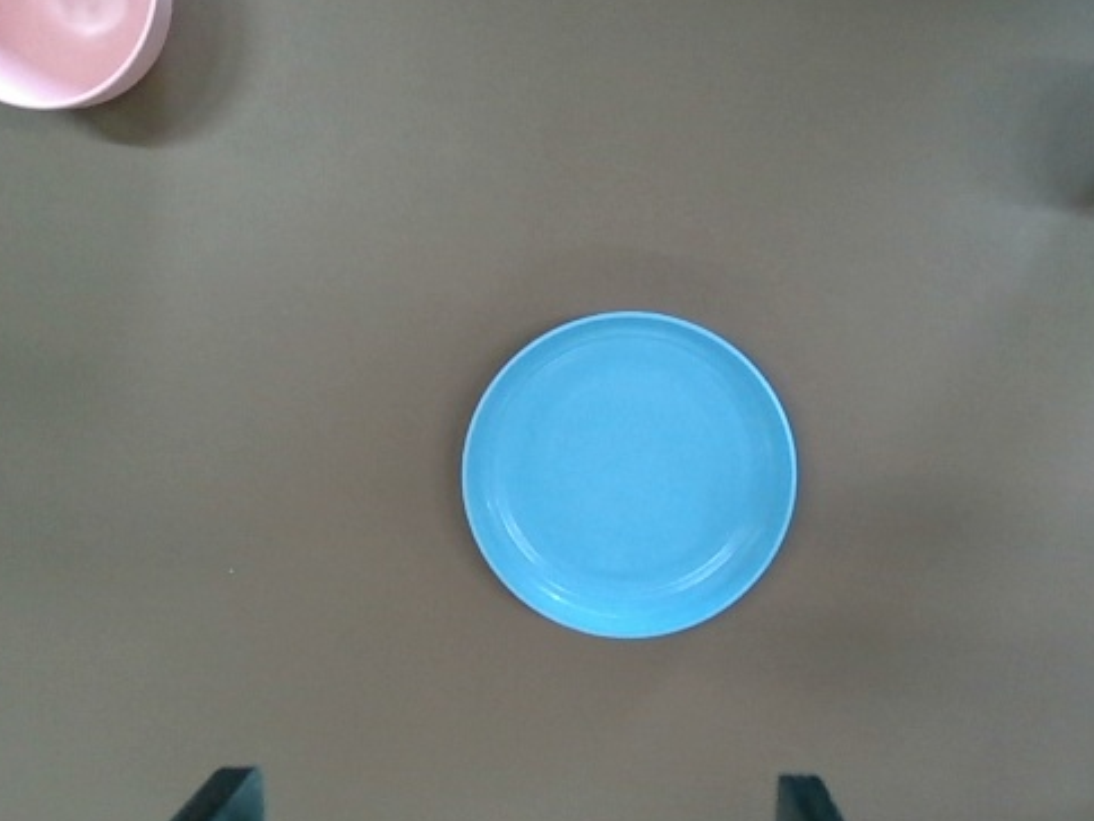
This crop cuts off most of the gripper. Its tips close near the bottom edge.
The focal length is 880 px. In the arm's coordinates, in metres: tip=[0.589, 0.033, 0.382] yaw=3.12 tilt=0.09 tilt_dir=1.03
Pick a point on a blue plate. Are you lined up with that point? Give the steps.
Blue plate: at (628, 449)
Where the gripper would land: (587, 456)
Offset right in the image: about 0.025 m
Offset up in the image: about 0.004 m
Image right, in the arm's axes = (cos(yaw), sin(yaw)) = (cos(3.12), sin(3.12)) = (-1.000, 0.022)
Image up, in the arm's axes = (-sin(yaw), cos(yaw)) = (-0.022, -1.000)
Move = offset right * image right + offset up * image up = 0.025 * (-1.000, 0.022) + 0.004 * (-0.022, -1.000) = (-0.025, -0.003) m
Goal = tip + move = (0.589, 0.033) + (-0.025, -0.003) = (0.564, 0.030) m
Length of the move = sqrt((-0.025)^2 + (-0.003)^2) = 0.025 m
Lined up (within 0.02 m)? 0.025 >= 0.02, so no
